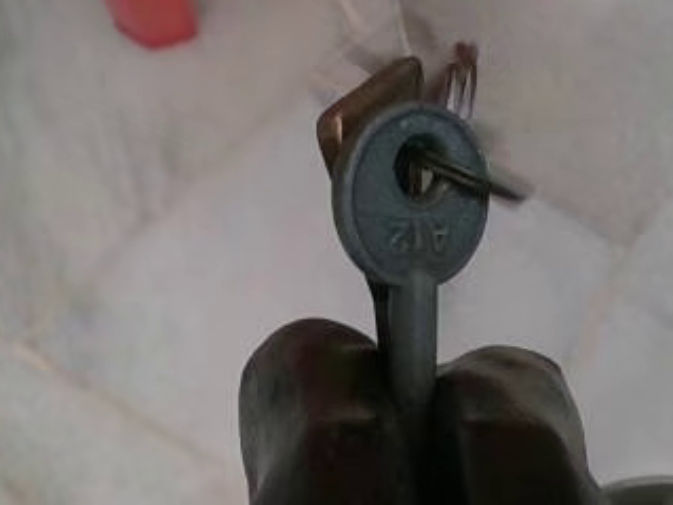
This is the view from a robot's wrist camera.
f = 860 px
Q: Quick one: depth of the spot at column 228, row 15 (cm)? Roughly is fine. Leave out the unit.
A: 65
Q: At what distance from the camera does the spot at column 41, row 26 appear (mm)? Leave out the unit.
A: 668
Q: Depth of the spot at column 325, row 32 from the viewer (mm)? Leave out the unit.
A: 644
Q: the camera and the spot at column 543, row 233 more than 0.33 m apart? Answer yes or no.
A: Yes.
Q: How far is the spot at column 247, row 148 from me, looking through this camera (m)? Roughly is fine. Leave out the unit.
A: 0.64
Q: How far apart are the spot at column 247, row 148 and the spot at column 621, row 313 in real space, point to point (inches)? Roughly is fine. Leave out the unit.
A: 12
